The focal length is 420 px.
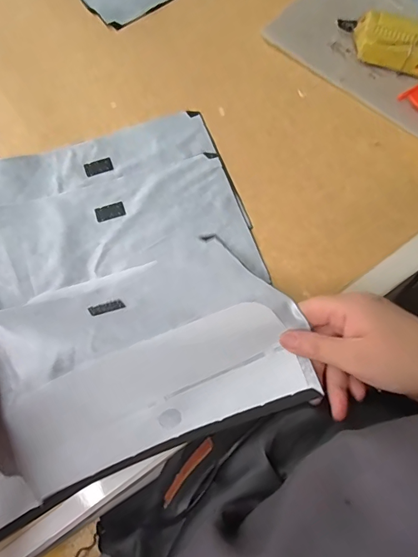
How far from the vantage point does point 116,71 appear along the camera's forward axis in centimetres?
47.8

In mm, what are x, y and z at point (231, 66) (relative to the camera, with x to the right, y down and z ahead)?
(26, -250, 480)

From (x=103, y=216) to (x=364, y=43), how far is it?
0.344 metres

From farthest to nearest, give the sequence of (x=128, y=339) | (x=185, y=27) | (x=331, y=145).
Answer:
(x=185, y=27) > (x=331, y=145) > (x=128, y=339)

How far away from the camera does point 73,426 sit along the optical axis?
0.320 metres

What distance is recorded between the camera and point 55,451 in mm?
322

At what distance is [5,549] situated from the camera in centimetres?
33.4

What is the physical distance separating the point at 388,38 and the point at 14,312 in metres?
0.463

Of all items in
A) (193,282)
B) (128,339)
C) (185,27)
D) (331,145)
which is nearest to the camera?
(128,339)

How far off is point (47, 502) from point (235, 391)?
0.173m

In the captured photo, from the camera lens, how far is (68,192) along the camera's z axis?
428 millimetres

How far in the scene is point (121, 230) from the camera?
1.364 ft

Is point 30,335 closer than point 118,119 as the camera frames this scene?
Yes

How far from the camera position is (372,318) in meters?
0.302

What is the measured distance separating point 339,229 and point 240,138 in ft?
0.475

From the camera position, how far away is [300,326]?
0.329 metres

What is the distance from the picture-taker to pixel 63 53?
0.481 m

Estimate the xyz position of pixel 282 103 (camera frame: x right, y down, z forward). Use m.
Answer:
(0.083, -0.198, 0.464)

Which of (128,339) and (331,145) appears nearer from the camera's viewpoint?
(128,339)

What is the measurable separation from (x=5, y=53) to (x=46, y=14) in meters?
0.074

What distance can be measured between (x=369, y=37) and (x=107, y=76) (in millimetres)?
296

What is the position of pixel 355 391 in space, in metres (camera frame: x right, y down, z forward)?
(0.111, 0.085, 0.328)

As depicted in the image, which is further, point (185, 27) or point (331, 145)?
point (185, 27)
